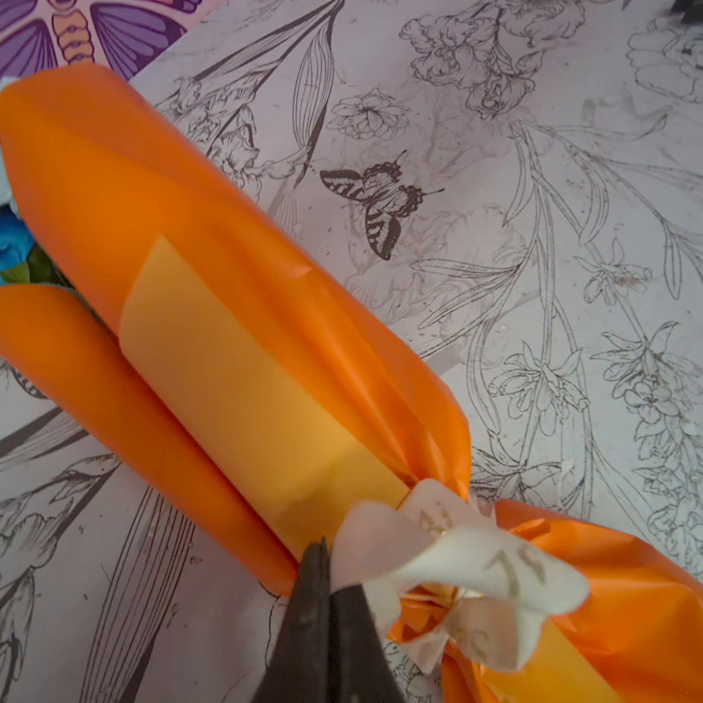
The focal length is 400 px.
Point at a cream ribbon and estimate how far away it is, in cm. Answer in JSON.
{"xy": [433, 545], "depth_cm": 7.8}
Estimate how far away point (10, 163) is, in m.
0.14
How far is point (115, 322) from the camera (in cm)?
14.1
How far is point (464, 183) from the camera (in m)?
0.27
